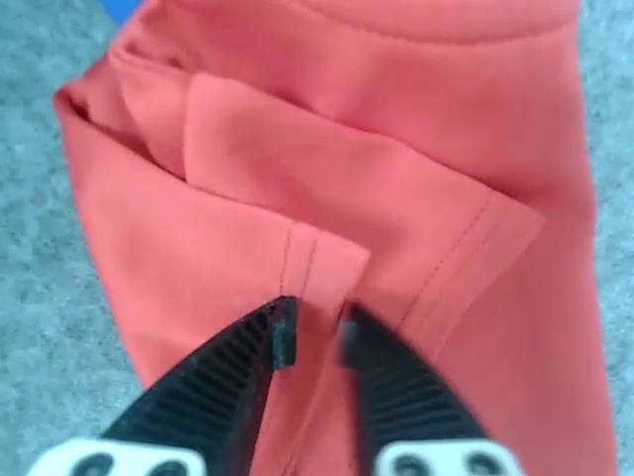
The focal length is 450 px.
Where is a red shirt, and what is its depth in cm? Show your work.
Location: (327, 179)
Edges: (87, 238), (591, 238)
Apparent size = 591 - 87 = 504 px
Physical size ≈ 15.1 cm
Distance = focal length · physical size / apparent size = 450 · 15.1 / 504 = 13.5 cm
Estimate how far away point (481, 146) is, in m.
0.127
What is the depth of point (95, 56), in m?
0.117
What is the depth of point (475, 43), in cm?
11.8
